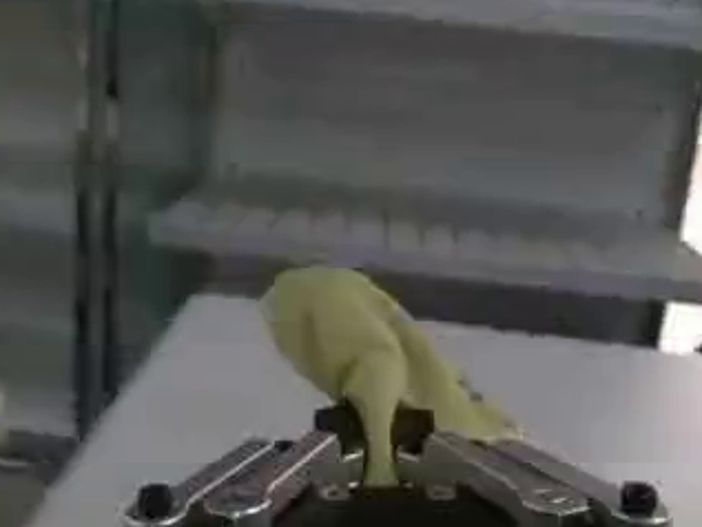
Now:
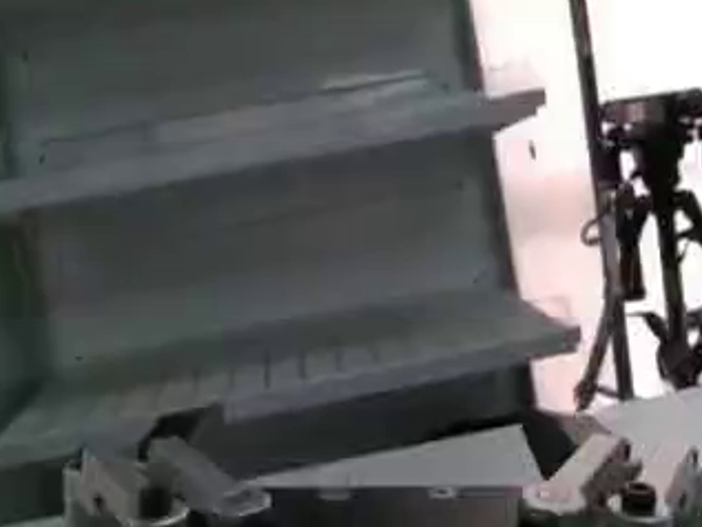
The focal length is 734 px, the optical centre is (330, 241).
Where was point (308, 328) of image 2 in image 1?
[463, 205]
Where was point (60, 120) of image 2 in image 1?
out of view
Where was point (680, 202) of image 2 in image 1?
out of view
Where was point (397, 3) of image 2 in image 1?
out of view
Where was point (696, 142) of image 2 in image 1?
out of view
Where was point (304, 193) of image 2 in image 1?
[499, 71]
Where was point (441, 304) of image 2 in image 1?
[601, 223]
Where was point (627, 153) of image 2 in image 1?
out of view
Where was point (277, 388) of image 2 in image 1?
[435, 252]
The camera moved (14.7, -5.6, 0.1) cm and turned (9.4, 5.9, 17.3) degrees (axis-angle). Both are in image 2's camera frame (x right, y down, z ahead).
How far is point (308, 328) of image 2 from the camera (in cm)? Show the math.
Same point in image 1: (463, 205)
Lens distortion: small
Without the rotation = (463, 205) rotated by (-9.4, -5.9, -17.3) degrees = (389, 297)
Parallax in x = 389 − 308 = 81 px
Pixels from centre = 389 − 330 = 59 px
Depth = (focal length × move right − pixels from centre × move ahead) ÷ parallax = (734 × 14.7 − 59 × 0.1) ÷ 81 = (10789.8 − 5.9) ÷ 81 = 10783.9 ÷ 81 = 133.1 cm
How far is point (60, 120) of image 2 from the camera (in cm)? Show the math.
Same point in image 1: out of view, so can't triangulate
Depth ≈ 137.5 cm
